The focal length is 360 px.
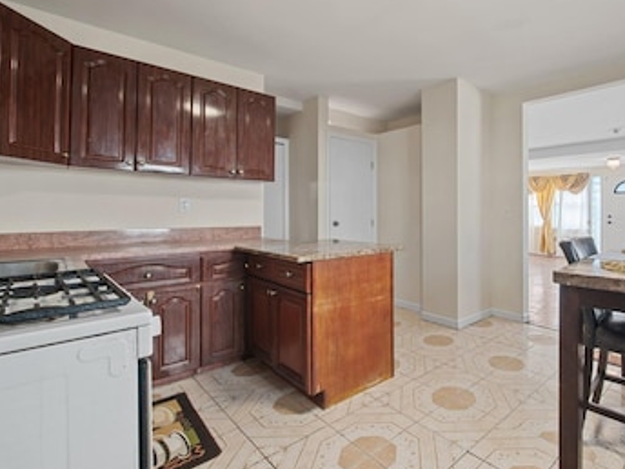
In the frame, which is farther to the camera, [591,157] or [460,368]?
[591,157]

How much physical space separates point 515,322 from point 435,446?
2.10m

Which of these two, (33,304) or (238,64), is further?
(238,64)

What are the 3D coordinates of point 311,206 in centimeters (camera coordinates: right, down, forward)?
(11, -32, 406)

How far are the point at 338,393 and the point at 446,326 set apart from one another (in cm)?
157

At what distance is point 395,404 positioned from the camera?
206cm

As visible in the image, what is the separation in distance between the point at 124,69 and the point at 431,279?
2888 mm

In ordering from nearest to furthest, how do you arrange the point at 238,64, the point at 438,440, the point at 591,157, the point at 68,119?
the point at 438,440
the point at 68,119
the point at 238,64
the point at 591,157

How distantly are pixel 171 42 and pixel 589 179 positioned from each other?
7.95 metres

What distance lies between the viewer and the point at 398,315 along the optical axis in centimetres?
381

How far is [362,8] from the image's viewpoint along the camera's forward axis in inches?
86.2

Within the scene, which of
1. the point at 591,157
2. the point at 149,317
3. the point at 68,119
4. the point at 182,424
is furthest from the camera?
the point at 591,157

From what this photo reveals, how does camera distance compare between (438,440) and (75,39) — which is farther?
(75,39)

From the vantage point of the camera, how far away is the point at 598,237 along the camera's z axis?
256 inches

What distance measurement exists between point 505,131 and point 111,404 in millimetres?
3581

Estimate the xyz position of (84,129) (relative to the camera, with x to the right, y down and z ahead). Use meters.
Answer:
(-1.26, -0.66, 2.69)

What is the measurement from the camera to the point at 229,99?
3.08 m

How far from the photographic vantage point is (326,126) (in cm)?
398

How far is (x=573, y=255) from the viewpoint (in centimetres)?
154

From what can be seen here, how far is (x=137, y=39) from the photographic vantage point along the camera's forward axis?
3.05 metres

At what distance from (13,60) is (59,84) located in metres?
0.28

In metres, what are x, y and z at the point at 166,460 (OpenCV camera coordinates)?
(-0.56, 0.98, 1.91)

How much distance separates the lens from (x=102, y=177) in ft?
10.1
